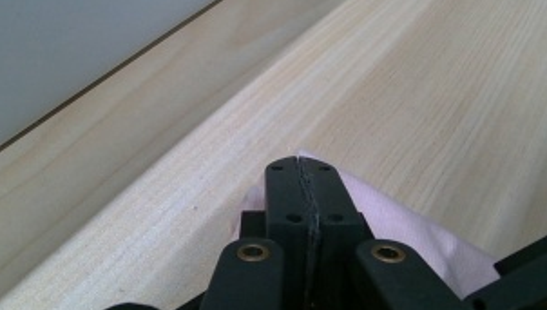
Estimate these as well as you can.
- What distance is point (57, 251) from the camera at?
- Its depth is about 0.113 metres.
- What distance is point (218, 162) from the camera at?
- Its depth is about 0.139 metres.
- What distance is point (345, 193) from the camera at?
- Its depth is about 0.073 metres.
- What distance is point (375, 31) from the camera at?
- Its depth is about 0.194 metres.
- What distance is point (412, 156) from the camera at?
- Its depth is about 0.154 metres.
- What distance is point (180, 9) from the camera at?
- Its depth is about 0.166 metres.
